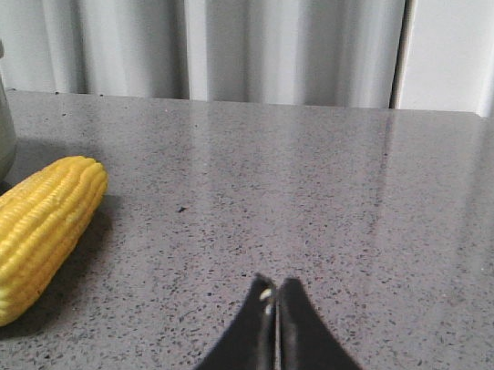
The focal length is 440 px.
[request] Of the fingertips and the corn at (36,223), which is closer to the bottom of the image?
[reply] the fingertips
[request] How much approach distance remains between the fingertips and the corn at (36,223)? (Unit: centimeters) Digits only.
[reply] 12.0
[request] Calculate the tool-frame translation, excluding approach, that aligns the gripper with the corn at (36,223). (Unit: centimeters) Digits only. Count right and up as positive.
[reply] (-12.8, -3.1)
